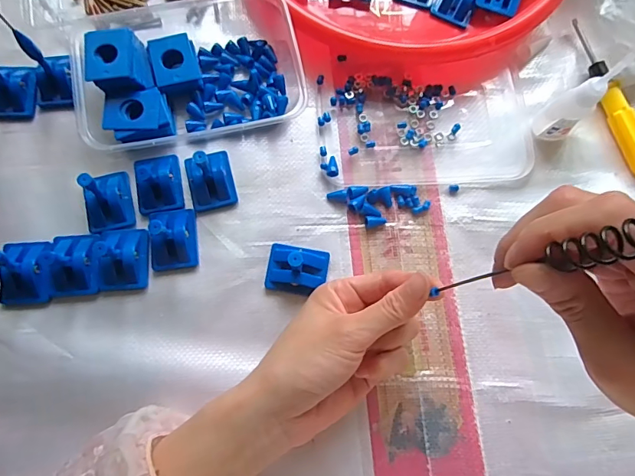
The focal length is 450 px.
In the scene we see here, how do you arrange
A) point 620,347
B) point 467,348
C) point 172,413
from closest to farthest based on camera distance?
point 620,347
point 172,413
point 467,348

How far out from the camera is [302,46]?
0.37 meters

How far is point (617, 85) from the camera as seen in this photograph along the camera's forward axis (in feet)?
1.20

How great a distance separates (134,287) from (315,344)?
152mm

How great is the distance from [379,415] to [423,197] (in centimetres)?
16.5

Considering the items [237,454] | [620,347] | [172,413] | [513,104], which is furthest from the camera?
[513,104]

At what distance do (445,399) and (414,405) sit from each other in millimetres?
22

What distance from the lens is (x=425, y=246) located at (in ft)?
1.13

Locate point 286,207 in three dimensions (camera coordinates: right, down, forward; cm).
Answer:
(-2.4, -2.4, 34.7)

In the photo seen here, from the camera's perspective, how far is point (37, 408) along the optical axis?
30.3 centimetres

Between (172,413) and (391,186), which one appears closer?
(172,413)

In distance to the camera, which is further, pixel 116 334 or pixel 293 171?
pixel 293 171

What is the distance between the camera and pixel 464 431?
1.018ft

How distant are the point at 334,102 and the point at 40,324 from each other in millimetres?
277

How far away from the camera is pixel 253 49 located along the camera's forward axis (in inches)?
14.69

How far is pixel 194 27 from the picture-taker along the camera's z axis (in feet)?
1.26

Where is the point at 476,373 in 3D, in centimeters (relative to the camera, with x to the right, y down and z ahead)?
(11.4, 9.6, 32.2)

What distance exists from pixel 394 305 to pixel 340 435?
112mm

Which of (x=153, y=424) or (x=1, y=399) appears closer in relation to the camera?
(x=153, y=424)

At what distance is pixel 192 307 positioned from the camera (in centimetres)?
32.6

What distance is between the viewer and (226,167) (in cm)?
35.0

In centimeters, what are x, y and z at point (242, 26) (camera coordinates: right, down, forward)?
(-6.4, -18.1, 38.0)

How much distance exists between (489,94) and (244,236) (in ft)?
0.76
